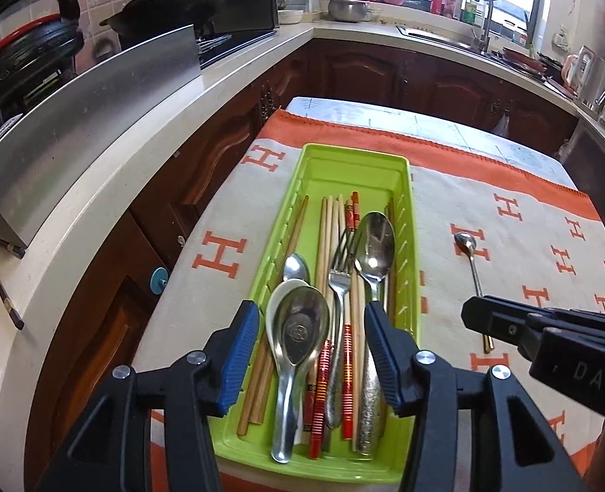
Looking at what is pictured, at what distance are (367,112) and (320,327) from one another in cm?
41.1

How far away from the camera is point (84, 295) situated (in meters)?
0.20

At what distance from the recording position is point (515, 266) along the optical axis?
0.777 feet

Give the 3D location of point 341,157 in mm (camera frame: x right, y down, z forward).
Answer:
(43, -98, 286)

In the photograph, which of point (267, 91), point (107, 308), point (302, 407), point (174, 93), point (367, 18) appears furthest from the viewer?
point (367, 18)

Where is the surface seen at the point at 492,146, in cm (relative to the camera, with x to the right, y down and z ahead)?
(38.0, -19.7, 41.5)

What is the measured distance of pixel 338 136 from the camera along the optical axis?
1.219 feet

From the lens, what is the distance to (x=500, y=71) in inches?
23.47

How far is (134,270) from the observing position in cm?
27.7

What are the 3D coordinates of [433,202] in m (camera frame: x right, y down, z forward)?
(0.157, -0.051, 0.295)

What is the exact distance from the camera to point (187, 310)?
21.7cm

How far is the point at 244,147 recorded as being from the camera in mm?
496

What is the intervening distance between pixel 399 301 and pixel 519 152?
0.51m

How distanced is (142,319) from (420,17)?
1523 mm

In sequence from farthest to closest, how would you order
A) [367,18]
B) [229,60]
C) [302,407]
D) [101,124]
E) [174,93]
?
[367,18] > [229,60] > [174,93] > [101,124] > [302,407]

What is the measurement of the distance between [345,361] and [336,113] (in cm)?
40.8

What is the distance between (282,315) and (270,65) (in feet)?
1.67

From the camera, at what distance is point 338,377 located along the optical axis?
18.4 cm

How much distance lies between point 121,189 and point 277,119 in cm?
27.3

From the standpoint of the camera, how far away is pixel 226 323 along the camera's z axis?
20.8 cm

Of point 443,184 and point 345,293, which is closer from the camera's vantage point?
point 345,293

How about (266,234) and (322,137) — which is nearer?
(266,234)

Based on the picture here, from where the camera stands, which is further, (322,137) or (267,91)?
(267,91)
